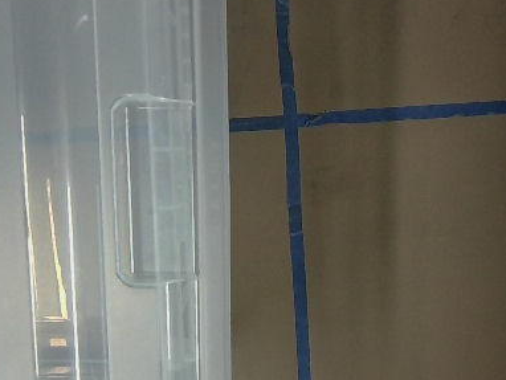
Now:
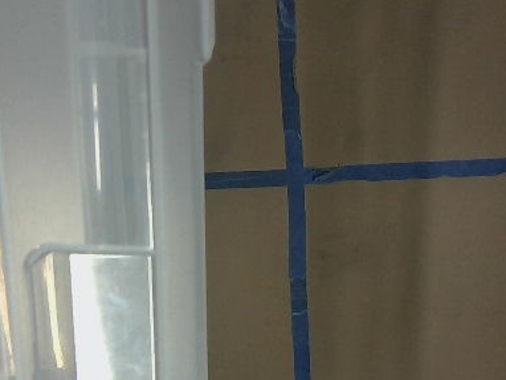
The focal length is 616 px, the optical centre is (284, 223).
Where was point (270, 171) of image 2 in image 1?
[271, 117]
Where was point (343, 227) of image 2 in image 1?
[330, 161]
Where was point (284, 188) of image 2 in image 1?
[282, 130]
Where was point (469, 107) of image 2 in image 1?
[425, 64]
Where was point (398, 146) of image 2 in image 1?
[370, 95]
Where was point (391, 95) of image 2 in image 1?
[364, 55]
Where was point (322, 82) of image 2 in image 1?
[310, 46]
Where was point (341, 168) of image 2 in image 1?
[326, 114]
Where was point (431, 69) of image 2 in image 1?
[394, 34]
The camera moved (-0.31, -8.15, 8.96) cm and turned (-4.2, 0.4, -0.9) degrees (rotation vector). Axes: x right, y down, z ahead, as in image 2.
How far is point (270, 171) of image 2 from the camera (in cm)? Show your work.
Match in image 1: (271, 117)
Lens distortion: small
Corrected for the turn = (271, 117) rotated by (4.2, -0.4, 0.9) degrees = (269, 70)
Shift in y = 70 − 171 = -101 px
Pixels from centre = 70 − 223 = -153 px
Depth = (focal length × move down − pixels from centre × move ahead) ÷ shift = (616 × (-8.15) − (-153) × 8.96) ÷ (-101) = (-5020.4 − (-1370.88)) ÷ (-101) = -3649.52 ÷ (-101) = 36.1 cm
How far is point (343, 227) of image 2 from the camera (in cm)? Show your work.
Match in image 1: (330, 161)
Lens distortion: small
Corrected for the turn = (330, 161) rotated by (4.2, -0.4, 0.9) degrees = (327, 116)
Shift in y = 116 − 227 = -111 px
Pixels from centre = 116 − 223 = -107 px
Depth = (focal length × move down − pixels from centre × move ahead) ÷ shift = (616 × (-8.15) − (-107) × 8.96) ÷ (-111) = (-5020.4 − (-958.72)) ÷ (-111) = -4061.68 ÷ (-111) = 36.6 cm
